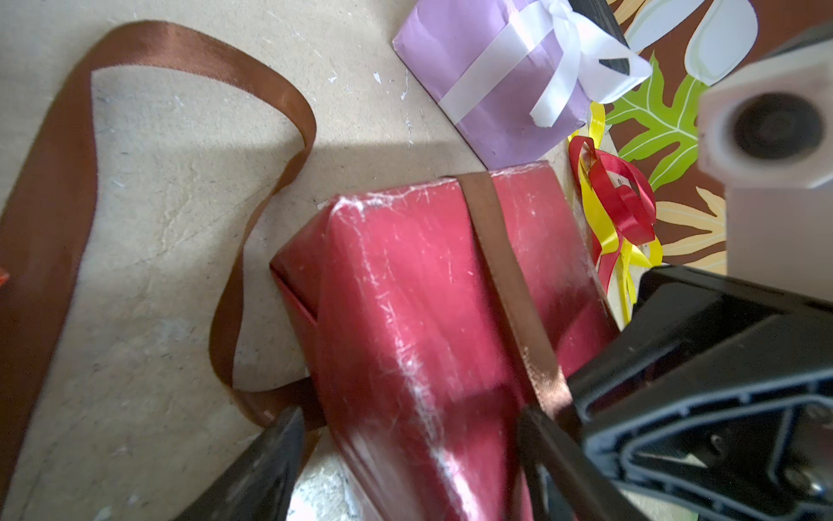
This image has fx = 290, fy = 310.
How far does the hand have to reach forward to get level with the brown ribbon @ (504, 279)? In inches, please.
1.0 in
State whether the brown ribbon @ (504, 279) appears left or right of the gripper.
right
